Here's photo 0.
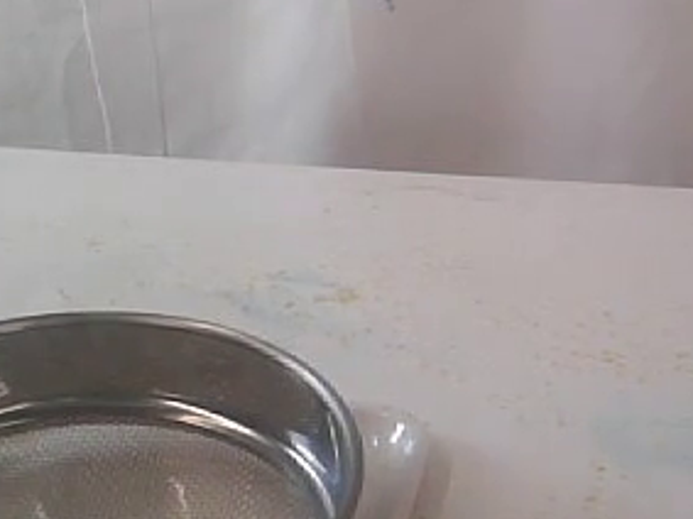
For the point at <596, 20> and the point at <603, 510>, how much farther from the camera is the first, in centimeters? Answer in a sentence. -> It's 31.9 cm farther away.
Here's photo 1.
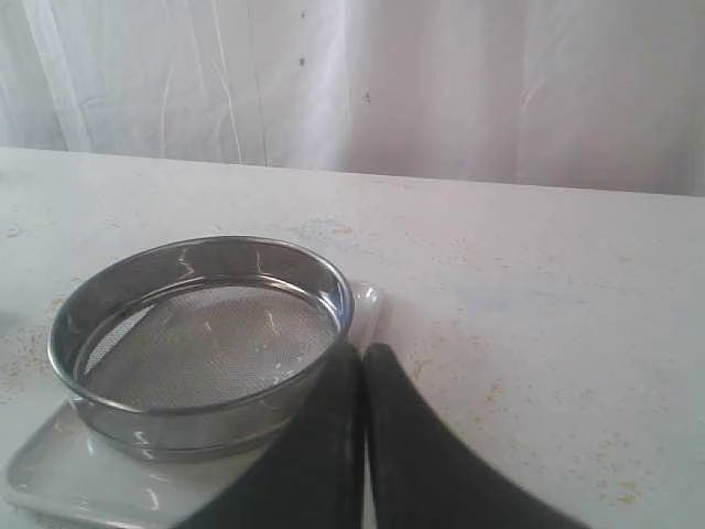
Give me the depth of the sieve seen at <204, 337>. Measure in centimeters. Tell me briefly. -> Maybe 43.7 cm.
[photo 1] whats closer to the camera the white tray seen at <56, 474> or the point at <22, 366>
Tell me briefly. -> The white tray seen at <56, 474>, it seems.
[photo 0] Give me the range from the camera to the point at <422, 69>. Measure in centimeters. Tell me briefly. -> Close to 80.6 cm.
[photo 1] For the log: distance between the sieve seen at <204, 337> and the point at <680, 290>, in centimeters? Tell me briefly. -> Just about 41.2 cm.
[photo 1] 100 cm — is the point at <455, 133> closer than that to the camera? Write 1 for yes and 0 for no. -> 1
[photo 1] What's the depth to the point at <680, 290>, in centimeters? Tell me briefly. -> Estimated at 48.4 cm.
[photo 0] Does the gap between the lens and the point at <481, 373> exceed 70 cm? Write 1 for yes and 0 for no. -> 0
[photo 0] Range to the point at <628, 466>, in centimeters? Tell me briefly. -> 46.4 cm or so.
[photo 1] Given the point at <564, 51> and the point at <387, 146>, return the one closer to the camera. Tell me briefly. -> Looks like the point at <564, 51>.
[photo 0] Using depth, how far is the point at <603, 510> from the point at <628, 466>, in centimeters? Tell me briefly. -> Close to 3.1 cm.
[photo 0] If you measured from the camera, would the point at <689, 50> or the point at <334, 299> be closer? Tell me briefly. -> Going with the point at <334, 299>.
